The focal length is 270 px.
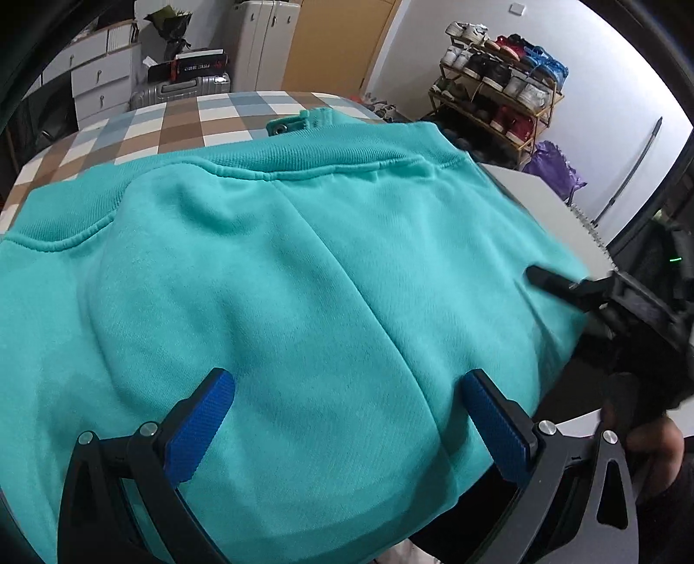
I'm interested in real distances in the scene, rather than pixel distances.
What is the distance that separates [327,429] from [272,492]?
33 millimetres

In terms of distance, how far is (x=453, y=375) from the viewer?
0.346 ft

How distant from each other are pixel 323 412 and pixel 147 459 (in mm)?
63

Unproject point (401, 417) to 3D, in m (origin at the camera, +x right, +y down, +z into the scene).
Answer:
(0.020, 0.046, 0.093)

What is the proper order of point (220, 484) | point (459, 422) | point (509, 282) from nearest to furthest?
1. point (220, 484)
2. point (459, 422)
3. point (509, 282)

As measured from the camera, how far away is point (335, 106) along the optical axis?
419mm

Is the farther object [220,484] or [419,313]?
[419,313]

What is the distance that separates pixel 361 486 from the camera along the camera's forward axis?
0.082m

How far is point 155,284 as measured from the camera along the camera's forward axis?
3.57 inches

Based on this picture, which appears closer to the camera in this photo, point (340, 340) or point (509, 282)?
point (340, 340)

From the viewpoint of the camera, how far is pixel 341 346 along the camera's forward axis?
100 mm

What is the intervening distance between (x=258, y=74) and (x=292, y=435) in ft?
5.162

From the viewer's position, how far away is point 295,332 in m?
0.100

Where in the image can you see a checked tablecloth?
(172, 125)

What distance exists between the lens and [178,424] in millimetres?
61

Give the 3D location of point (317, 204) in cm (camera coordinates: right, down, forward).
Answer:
(-1.7, -5.0, 13.8)

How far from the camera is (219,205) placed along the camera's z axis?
11.8cm

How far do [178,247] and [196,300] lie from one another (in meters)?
0.028
